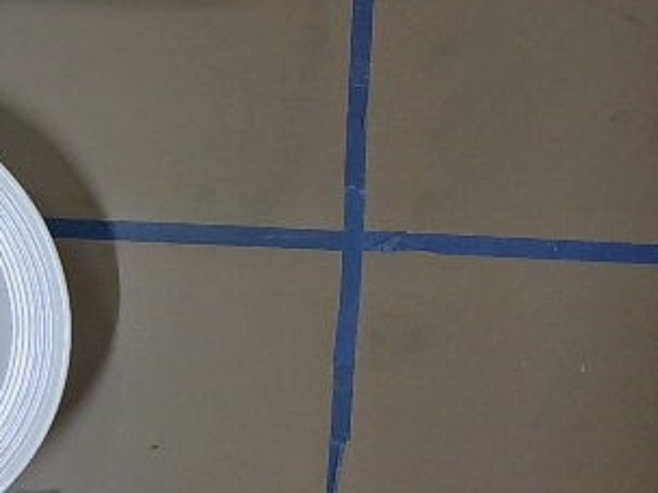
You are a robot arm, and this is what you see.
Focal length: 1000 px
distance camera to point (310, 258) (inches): 19.7
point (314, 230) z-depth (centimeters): 49.8
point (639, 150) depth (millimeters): 495
